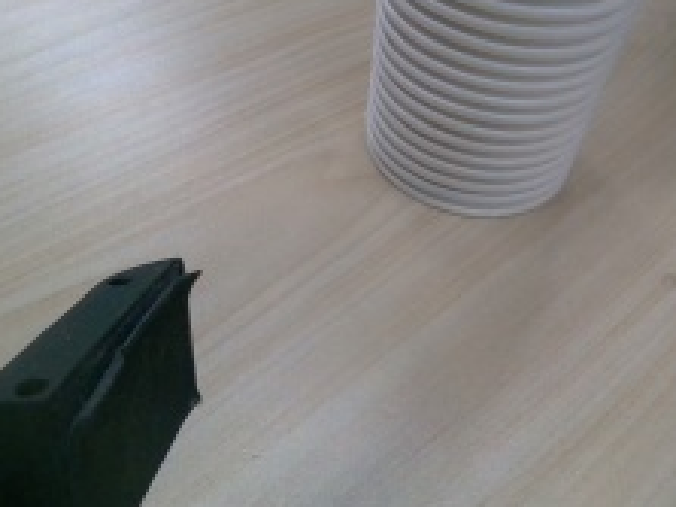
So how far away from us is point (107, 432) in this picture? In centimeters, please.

7.3

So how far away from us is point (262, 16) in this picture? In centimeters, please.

27.7

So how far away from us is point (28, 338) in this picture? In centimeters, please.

17.4

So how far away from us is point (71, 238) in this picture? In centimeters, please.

19.6

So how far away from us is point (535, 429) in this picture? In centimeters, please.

16.4

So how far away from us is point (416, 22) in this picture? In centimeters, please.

17.1

